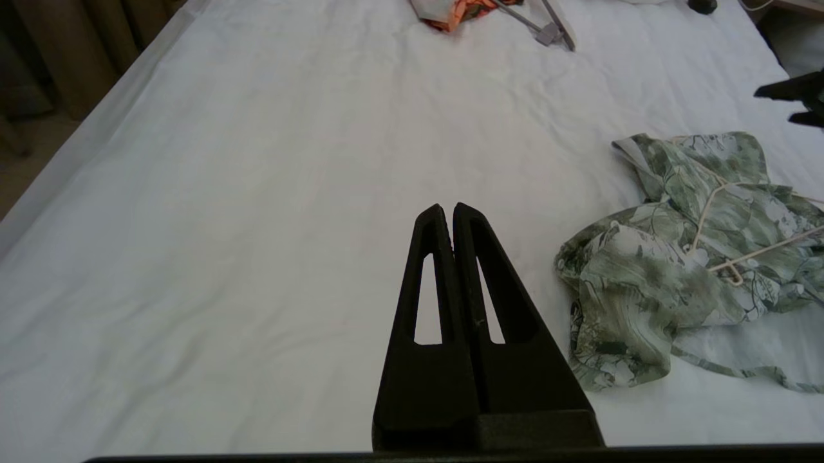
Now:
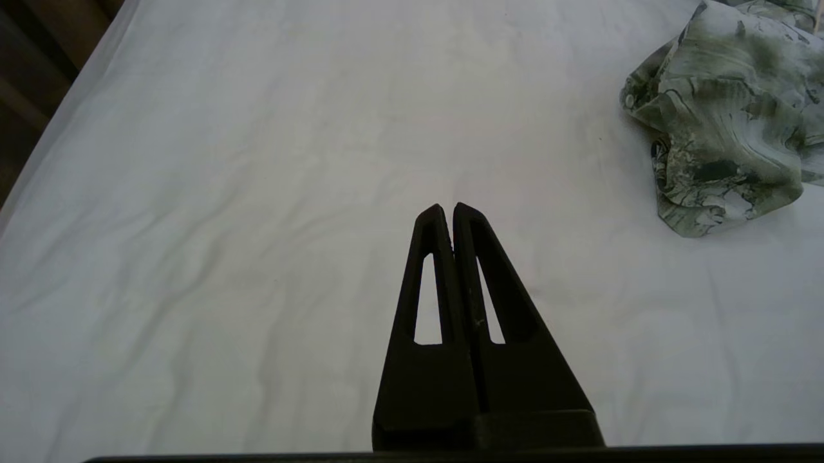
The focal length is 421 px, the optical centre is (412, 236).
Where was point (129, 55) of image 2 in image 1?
[135, 129]
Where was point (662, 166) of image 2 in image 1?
[575, 329]
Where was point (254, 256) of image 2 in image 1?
[228, 359]
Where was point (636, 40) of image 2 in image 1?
[574, 203]
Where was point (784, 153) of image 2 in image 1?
[661, 339]
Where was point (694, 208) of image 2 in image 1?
[594, 369]
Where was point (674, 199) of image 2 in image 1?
[581, 359]
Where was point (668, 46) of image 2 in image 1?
[595, 225]
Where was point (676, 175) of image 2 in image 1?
[583, 345]
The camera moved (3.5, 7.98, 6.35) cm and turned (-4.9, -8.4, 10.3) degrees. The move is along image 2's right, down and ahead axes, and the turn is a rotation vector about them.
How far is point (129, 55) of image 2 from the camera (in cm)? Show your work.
Match in image 1: (135, 129)
Lens distortion: small
With the camera's turn undone = (135, 129) rotated by (4.9, 8.4, -10.3) degrees = (195, 144)
Parallax in y = 144 - 55 = 89 px
Pixels from centre = 144 - 236 = -92 px
Depth = (focal length * move down - pixels from centre * move ahead) / parallax = (421 * 7.98 - (-92) * 6.35) / 89 = (3359.58 - (-584.2)) / 89 = 3943.78 / 89 = 44.3 cm
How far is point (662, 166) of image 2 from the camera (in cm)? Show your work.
Match in image 1: (575, 329)
Lens distortion: small
With the camera's turn undone = (575, 329) rotated by (4.9, 8.4, -10.3) degrees = (660, 259)
Parallax in y = 259 - 166 = 93 px
Pixels from centre = 259 - 236 = 23 px
Depth = (focal length * move down - pixels from centre * move ahead) / parallax = (421 * 7.98 - 23 * 6.35) / 93 = (3359.58 - 146.05) / 93 = 3213.53 / 93 = 34.6 cm
